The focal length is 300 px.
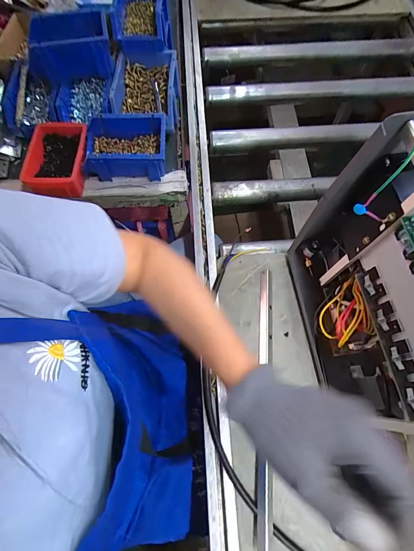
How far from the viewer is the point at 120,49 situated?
0.63 meters

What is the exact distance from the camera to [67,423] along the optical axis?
0.23 metres

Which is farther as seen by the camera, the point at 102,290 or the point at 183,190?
the point at 183,190

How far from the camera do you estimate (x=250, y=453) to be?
1.474 feet

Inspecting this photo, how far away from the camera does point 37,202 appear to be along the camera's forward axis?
26.6 cm

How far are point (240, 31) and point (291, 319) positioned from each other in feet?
2.84

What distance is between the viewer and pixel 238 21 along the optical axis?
0.83 meters

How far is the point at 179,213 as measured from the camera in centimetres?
64.6

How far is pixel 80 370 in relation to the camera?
25.7cm

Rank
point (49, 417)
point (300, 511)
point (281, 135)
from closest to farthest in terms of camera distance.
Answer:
point (49, 417), point (300, 511), point (281, 135)

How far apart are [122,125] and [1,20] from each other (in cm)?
46.4

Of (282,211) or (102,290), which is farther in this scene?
(282,211)

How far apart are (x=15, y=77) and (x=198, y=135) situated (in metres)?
0.39

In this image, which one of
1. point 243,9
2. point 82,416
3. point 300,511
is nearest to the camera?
point 82,416

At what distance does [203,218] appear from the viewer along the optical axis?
2.019 ft

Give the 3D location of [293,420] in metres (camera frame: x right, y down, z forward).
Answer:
(0.063, 0.105, 0.217)

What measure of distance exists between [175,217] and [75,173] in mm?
211

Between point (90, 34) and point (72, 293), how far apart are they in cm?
54.6

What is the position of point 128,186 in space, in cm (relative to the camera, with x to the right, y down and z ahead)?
(-15.3, -17.4, 58.8)

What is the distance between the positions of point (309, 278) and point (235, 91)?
0.51 metres

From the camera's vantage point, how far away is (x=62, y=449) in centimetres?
22.1

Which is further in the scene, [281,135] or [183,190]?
[281,135]

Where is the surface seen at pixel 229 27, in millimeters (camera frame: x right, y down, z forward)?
(63, -705, 851)
